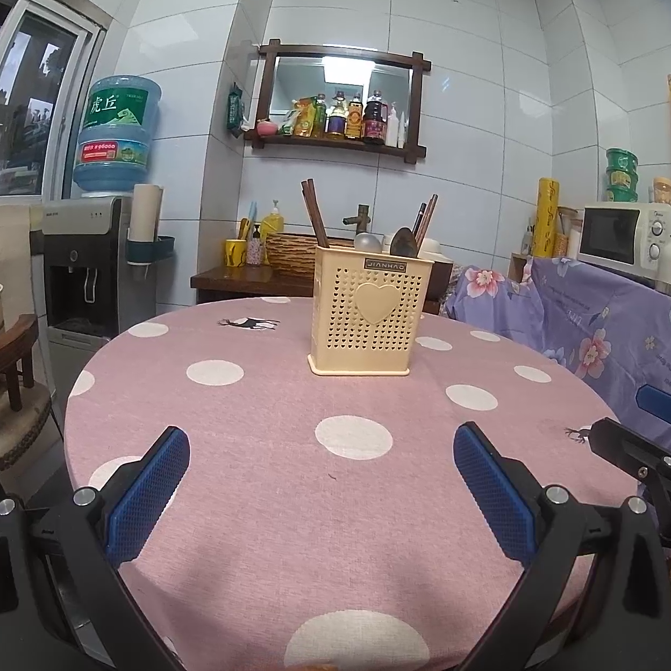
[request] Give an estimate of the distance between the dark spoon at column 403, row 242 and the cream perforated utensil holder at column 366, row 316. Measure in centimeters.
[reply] 12 centimeters
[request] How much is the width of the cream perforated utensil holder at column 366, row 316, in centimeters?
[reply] 14 centimeters
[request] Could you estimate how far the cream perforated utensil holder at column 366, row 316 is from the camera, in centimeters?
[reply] 39 centimeters
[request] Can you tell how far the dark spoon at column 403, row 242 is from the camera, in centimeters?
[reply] 42 centimeters
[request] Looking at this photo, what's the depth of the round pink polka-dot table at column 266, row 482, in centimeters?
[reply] 22 centimeters
